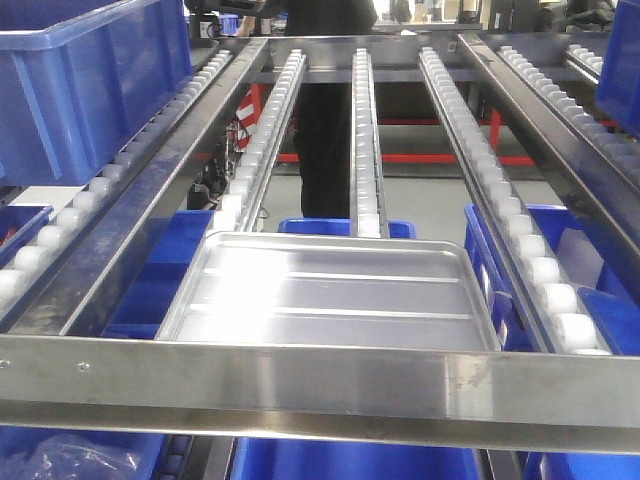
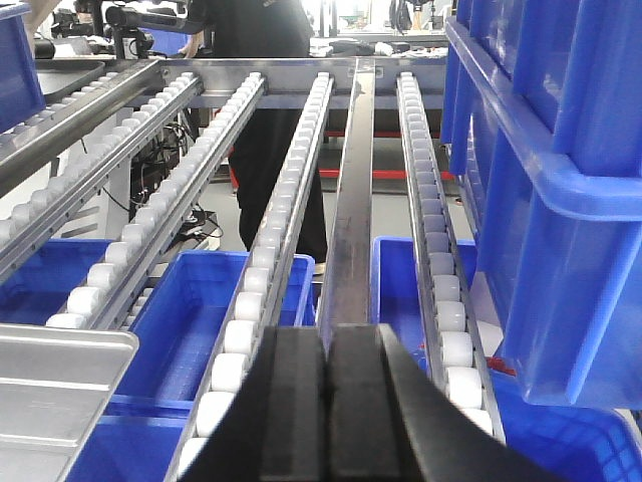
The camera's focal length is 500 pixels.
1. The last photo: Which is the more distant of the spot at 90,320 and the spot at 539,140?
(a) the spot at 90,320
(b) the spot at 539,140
a
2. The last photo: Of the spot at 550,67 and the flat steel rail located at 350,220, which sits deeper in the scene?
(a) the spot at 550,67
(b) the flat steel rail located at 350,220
b
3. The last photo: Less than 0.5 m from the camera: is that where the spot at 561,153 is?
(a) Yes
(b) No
a
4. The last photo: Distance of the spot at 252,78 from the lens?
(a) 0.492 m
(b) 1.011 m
b
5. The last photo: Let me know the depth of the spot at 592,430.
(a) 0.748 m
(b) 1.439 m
a
